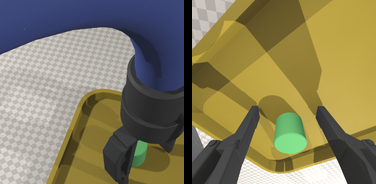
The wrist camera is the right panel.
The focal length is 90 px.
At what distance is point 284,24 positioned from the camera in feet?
0.25

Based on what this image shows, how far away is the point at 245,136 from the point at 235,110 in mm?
59

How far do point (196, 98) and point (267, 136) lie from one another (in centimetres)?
11.4

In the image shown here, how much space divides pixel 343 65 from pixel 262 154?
199mm

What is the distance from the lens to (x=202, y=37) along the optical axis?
84 mm

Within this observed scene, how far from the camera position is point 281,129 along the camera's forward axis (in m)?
0.10

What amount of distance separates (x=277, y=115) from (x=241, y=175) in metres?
0.23

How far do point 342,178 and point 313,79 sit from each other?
0.968 ft

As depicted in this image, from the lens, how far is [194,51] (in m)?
0.07

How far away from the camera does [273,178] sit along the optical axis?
0.741 feet

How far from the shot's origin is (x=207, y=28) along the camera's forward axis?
0.266ft

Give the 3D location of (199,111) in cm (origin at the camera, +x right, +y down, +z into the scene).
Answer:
(-11.7, 2.7, 11.9)

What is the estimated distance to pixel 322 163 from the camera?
0.19 metres

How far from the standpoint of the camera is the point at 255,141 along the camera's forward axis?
151mm

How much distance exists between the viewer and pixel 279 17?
0.07 m

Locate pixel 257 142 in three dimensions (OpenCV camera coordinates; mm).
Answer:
(-47, 89, 153)

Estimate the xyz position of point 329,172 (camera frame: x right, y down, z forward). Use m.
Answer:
(0.110, 0.193, 0.208)
